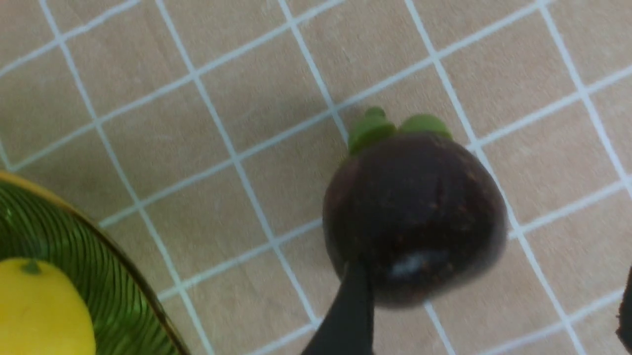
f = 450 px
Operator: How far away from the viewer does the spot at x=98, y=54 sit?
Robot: Somewhere near 209 mm.
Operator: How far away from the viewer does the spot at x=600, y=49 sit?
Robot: Somewhere near 189 mm.
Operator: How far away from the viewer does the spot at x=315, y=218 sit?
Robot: Somewhere near 202 mm.
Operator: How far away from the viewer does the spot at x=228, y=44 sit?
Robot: Somewhere near 204 mm.
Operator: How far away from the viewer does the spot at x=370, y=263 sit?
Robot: Somewhere near 131 mm.
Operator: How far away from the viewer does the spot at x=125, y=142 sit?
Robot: Somewhere near 209 mm.
